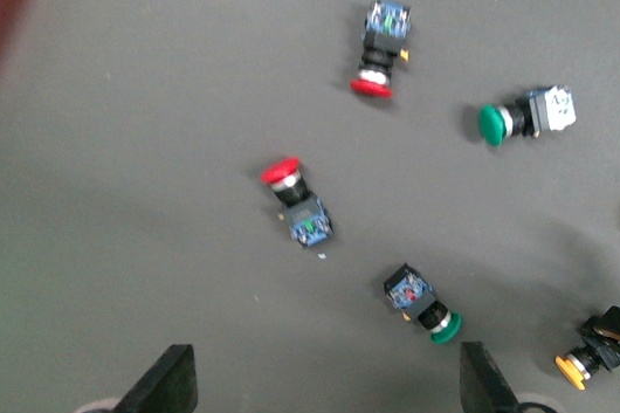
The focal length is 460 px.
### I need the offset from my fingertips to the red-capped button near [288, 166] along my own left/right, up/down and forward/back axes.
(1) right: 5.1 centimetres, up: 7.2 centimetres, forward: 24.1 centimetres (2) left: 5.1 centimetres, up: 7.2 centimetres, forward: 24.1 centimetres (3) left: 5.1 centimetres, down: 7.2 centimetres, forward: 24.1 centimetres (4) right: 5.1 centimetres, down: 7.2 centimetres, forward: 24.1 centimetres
2

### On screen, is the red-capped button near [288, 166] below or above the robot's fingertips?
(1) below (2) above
2

